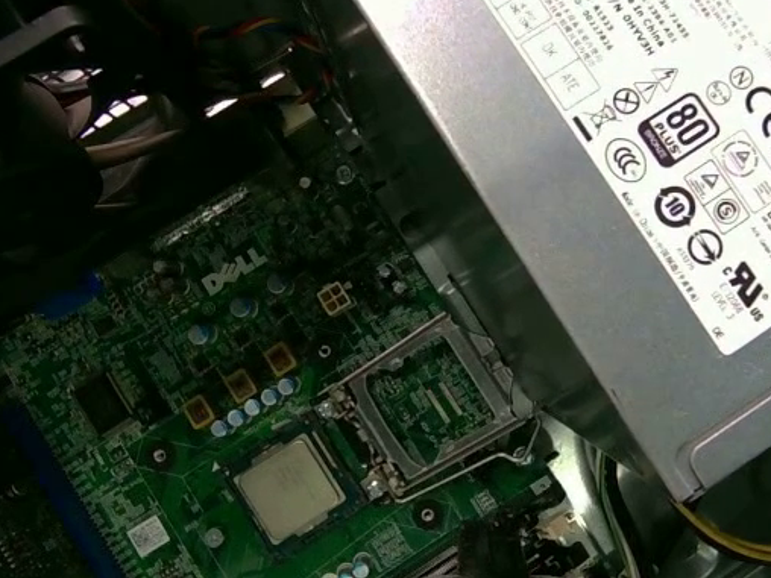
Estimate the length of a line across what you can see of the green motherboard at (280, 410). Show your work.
Real span ~ 15.9 cm
Endpoints: (93, 526), (445, 310)
Apparent span = sqrt((445 - 93)**2 + (526 - 310)**2) = 413 px
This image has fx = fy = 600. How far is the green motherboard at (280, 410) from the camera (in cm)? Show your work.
Distance = focal length * real span / apparent span = 600 * 15.9 / 413 = 23.1 cm
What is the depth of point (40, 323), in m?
0.234
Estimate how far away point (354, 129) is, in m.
0.247
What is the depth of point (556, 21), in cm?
10.1
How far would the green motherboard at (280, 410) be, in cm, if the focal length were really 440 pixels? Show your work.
Distance = focal length * real span / apparent span = 440 * 15.9 / 413 = 16.9 cm
